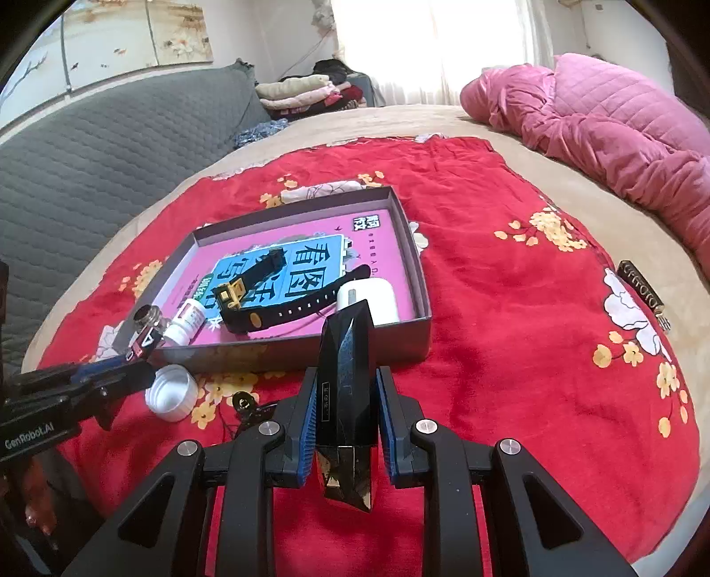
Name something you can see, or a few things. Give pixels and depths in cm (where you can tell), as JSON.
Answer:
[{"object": "dark hair comb", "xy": [641, 286]}, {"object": "black faceted lipstick", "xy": [345, 391], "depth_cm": 9.9}, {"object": "tray", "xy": [422, 284], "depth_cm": 18.6}]

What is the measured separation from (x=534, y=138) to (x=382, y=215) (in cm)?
58.4

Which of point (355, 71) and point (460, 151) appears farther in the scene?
point (355, 71)

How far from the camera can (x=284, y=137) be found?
1.01 meters

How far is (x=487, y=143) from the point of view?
0.49 meters

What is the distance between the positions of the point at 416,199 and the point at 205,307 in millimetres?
298

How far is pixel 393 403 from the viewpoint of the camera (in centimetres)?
9.1

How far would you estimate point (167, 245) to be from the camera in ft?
1.34

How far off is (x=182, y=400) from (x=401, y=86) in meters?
2.93

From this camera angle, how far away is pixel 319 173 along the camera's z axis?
1.567 feet

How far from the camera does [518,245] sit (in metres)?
0.24

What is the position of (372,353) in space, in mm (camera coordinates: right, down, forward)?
(9, 20, 112)

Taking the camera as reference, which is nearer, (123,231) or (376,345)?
(376,345)

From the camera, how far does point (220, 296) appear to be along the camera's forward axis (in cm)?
19.6

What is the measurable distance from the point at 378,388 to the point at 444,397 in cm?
8.2

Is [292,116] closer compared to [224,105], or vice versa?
[224,105]

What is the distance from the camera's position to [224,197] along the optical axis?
1.703 ft

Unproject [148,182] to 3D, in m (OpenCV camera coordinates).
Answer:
(-0.733, -0.446, 0.722)
